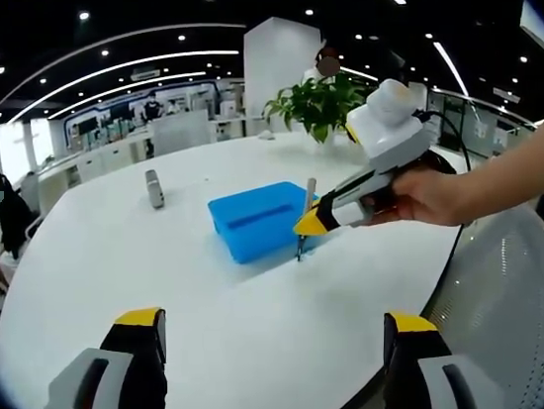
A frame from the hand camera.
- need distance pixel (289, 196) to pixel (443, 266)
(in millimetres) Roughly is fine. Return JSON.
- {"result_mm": 323}
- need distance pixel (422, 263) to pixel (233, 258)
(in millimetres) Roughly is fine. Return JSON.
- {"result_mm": 298}
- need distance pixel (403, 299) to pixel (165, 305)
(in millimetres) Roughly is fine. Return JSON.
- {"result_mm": 305}
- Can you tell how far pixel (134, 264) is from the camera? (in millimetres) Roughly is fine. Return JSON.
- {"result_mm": 282}
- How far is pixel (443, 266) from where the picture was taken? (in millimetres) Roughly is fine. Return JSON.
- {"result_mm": 242}
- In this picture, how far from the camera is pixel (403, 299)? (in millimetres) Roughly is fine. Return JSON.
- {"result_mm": 210}
